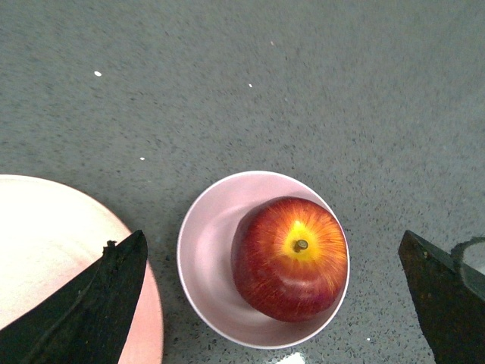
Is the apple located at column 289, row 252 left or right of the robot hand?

Right

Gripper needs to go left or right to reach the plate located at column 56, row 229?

Left

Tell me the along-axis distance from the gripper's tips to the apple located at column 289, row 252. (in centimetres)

Approximately 5.9 centimetres

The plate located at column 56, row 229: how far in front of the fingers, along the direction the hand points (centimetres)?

Approximately 9.6 centimetres

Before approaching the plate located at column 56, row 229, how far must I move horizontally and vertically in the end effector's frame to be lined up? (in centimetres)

14.6 centimetres left; 7.0 centimetres down

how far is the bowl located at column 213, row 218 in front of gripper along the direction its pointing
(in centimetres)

Approximately 11.8 centimetres

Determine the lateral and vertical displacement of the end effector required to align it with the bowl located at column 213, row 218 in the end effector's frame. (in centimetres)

3.3 centimetres left; 7.6 centimetres down

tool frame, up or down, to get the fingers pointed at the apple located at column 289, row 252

Down

